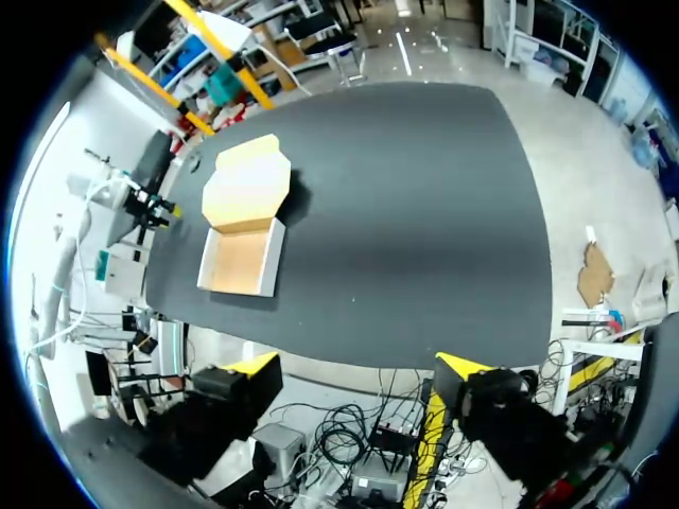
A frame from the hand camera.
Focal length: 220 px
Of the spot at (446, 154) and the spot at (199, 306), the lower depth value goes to the spot at (446, 154).
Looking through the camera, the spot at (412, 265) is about 34.3 centimetres away.
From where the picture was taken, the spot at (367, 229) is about 37.5 centimetres away.
